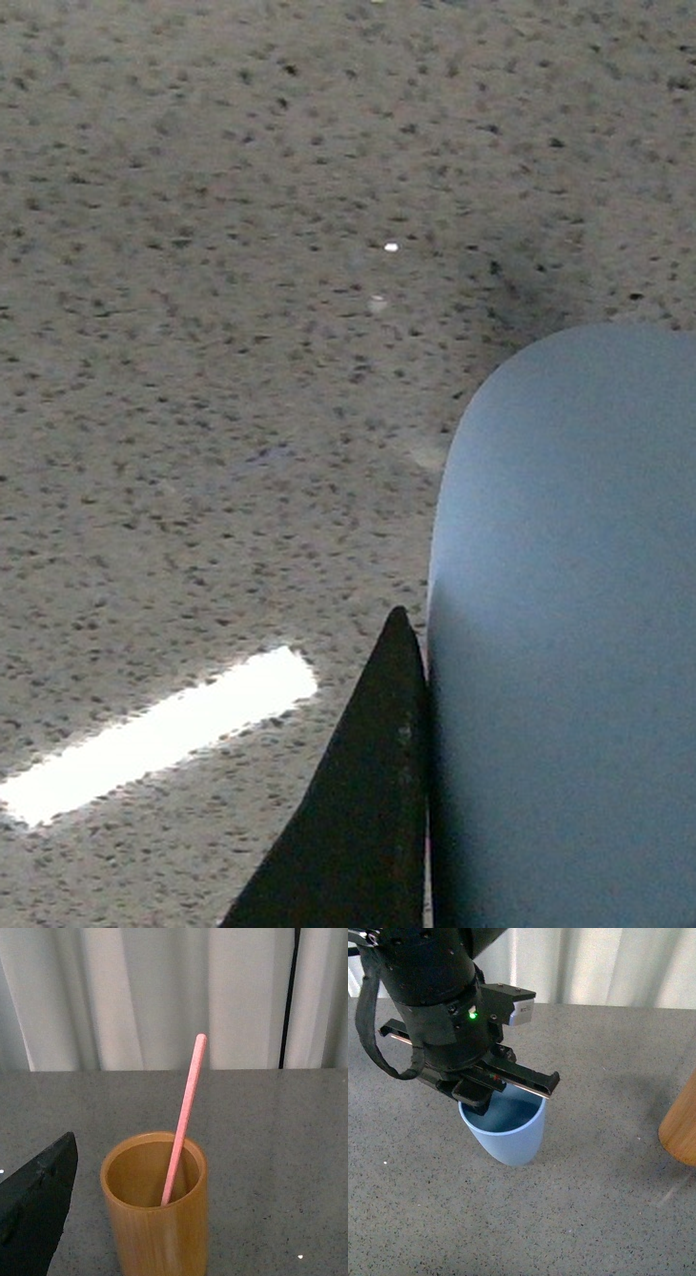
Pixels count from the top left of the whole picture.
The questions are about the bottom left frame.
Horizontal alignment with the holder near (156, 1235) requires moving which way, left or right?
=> left
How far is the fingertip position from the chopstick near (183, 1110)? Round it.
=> 0.21 m
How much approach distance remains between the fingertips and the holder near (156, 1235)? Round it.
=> 0.10 m
